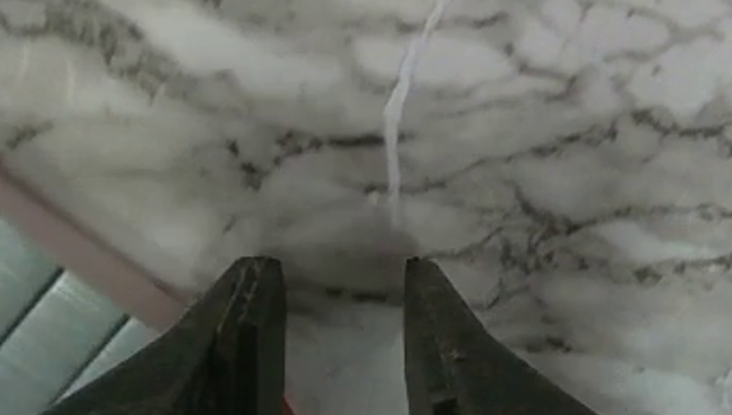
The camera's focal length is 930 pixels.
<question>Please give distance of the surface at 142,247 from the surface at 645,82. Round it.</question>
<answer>0.08 metres</answer>
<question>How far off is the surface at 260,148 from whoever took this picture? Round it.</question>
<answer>0.15 metres</answer>
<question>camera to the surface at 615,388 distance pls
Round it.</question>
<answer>0.17 metres</answer>
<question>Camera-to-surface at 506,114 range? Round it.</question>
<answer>0.15 metres</answer>
